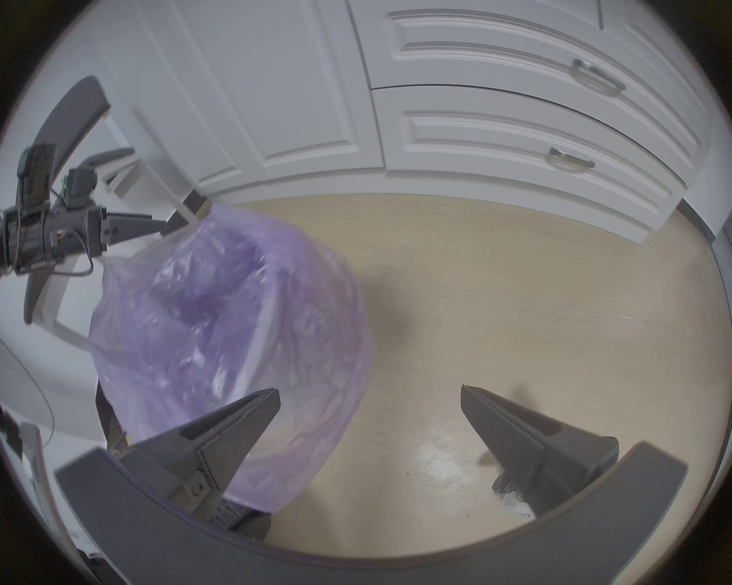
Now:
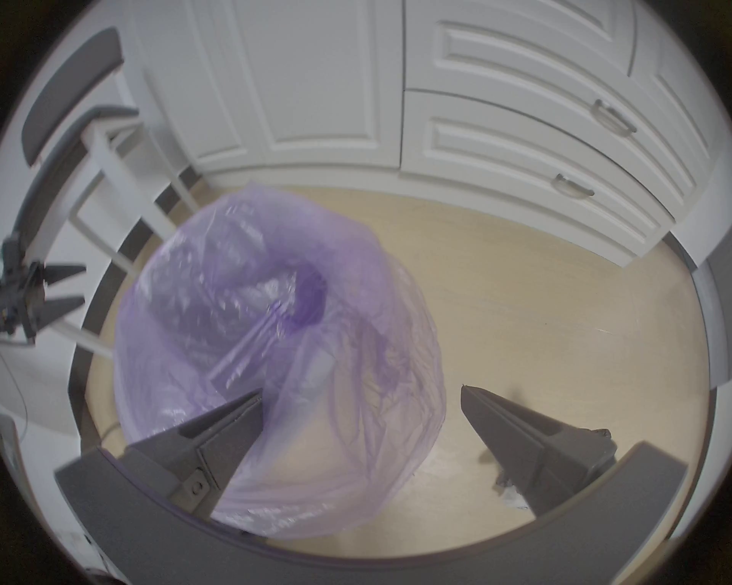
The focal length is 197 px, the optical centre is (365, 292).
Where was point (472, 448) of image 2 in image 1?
[472, 450]
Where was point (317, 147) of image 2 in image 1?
[304, 159]
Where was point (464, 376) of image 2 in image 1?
[464, 376]
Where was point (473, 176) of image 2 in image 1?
[460, 164]
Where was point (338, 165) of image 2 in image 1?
[327, 172]
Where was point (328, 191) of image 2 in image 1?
[322, 198]
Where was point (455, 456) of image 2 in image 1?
[454, 458]
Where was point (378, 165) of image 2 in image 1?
[363, 167]
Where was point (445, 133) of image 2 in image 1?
[422, 124]
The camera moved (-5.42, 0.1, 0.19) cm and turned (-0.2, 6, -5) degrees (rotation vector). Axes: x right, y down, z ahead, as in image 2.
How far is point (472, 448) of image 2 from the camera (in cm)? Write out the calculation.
In image 1: (472, 450)
Lens distortion: too large to triangulate
Depth by eye ≈ 23.7 cm
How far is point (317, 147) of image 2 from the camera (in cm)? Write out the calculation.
In image 1: (304, 159)
Lens distortion: too large to triangulate
Depth by eye ≈ 41.7 cm
